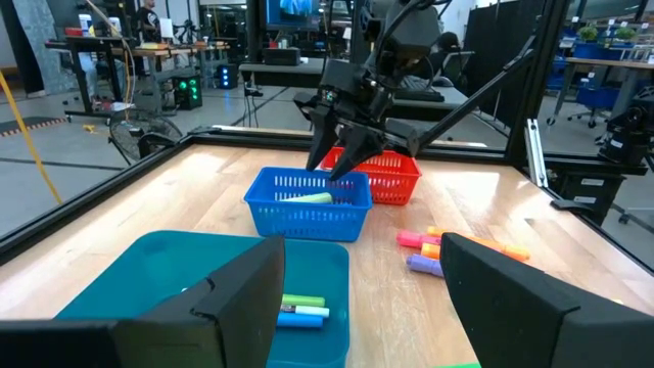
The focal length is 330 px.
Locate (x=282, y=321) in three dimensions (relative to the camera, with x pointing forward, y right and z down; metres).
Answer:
(0.289, -0.041, 0.117)

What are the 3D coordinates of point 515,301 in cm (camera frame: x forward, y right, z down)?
(7.0, 4.0, 2.4)

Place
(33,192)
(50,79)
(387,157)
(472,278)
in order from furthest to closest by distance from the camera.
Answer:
(50,79) > (33,192) > (387,157) > (472,278)

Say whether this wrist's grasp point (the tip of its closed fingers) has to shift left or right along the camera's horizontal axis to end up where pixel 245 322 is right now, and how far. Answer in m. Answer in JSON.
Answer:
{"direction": "left", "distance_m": 0.028}

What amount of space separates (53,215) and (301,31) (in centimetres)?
109.4

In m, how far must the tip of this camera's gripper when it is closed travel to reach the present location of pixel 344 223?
0.307

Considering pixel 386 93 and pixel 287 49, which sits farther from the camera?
pixel 287 49

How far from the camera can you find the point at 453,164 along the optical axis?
29.21 inches

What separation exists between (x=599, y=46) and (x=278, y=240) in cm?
428.9

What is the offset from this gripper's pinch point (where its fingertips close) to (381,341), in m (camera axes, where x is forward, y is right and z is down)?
(0.169, 0.034, 0.111)

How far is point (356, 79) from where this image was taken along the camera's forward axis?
382mm

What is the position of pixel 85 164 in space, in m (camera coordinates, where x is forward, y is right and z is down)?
(2.678, -2.000, -0.192)

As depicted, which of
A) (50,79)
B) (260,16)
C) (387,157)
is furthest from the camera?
(50,79)

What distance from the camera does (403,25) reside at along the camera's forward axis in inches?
14.32

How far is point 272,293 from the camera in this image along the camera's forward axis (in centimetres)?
9.0

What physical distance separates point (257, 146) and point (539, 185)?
60.5cm

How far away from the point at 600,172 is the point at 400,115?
54.9cm

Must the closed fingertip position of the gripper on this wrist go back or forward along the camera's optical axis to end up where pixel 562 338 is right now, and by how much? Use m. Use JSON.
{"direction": "back", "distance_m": 0.052}

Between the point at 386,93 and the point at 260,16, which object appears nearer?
the point at 386,93

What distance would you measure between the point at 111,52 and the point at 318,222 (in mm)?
4027

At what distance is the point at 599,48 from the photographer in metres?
3.193

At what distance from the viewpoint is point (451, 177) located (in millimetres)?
667

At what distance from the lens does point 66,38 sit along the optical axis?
10.923ft

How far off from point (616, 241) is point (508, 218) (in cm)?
14.1

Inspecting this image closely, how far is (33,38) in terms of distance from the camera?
3.554 m

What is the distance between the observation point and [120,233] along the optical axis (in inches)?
16.26

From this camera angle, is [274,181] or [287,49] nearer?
[274,181]
